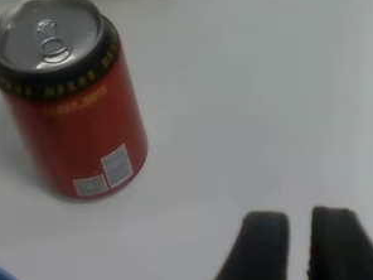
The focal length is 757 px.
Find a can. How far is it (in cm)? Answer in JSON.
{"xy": [70, 95], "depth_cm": 37.5}
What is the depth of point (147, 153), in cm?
46.4
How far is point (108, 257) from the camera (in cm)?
42.2
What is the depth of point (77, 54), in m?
0.376
